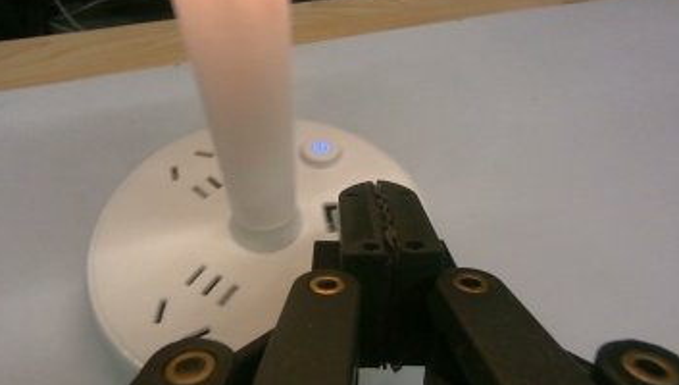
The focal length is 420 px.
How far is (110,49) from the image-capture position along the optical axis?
0.977ft

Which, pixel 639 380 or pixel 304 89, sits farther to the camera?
pixel 304 89

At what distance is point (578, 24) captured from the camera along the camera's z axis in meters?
0.313

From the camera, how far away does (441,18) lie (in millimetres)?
343

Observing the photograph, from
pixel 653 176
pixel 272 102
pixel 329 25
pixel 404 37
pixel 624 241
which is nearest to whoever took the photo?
pixel 272 102

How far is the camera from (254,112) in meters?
0.097

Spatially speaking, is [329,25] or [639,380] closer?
[639,380]

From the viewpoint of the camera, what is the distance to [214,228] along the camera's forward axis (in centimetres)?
14.0

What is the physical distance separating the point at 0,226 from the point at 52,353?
0.069 metres

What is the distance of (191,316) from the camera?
0.119m

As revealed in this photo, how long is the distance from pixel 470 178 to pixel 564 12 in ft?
0.685

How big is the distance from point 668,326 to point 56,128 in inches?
11.42

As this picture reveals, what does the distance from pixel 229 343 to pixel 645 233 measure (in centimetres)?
18.5

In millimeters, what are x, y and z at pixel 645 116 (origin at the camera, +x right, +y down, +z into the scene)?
(178, -44, 244)

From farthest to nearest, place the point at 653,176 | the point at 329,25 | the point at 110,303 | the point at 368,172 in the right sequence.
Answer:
1. the point at 329,25
2. the point at 653,176
3. the point at 368,172
4. the point at 110,303

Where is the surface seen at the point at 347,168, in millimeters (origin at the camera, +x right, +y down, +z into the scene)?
(3, -9, 163)

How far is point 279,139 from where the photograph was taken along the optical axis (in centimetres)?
10.7

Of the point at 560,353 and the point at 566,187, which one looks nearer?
the point at 560,353

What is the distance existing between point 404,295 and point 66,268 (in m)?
0.145

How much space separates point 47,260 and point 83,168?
0.051 meters

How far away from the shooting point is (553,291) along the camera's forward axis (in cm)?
16.6

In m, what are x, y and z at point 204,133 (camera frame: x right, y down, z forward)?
(-0.056, -0.024, 0.172)

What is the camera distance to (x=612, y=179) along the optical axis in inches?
8.22
